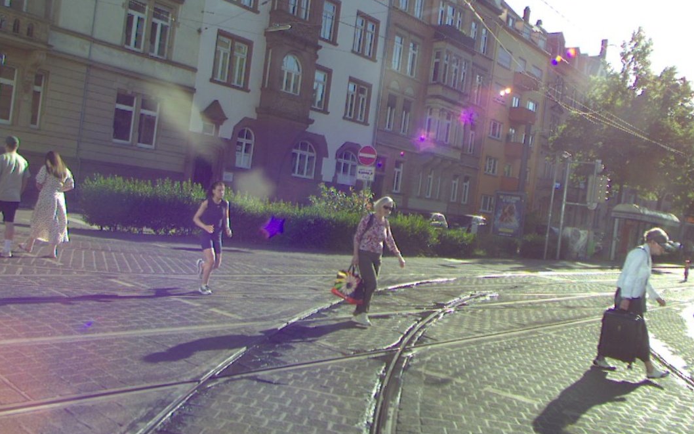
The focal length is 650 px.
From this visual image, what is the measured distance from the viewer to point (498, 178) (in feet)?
178

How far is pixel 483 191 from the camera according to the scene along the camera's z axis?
173 ft

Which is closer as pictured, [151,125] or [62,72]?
[62,72]

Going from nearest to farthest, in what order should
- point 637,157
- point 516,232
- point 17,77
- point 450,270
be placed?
point 450,270, point 17,77, point 516,232, point 637,157

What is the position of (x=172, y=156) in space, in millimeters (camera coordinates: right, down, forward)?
(-7939, -2661, 29186)

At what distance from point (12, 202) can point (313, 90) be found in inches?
1071

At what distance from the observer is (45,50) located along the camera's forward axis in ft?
75.3

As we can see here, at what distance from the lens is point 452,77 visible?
1780 inches

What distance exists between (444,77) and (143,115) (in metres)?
26.6

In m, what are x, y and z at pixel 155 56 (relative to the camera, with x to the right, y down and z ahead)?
(-8.44, -6.81, 28.10)

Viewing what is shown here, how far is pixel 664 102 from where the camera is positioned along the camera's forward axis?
4714 cm

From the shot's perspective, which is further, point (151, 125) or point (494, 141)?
point (494, 141)

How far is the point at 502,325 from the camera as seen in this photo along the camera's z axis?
10802 millimetres

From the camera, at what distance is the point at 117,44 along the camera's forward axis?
26345 millimetres

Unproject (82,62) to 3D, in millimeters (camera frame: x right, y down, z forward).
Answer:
(-10429, -5858, 24999)

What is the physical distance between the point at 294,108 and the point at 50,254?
24.5 m

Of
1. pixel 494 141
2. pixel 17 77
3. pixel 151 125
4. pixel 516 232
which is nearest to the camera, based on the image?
pixel 17 77

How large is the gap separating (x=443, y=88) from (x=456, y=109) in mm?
2366

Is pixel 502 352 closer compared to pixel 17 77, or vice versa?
pixel 502 352

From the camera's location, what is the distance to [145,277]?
34.7 ft

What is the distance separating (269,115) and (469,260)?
13.4 meters

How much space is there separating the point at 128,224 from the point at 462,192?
36.8 m

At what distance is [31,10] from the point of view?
2335cm
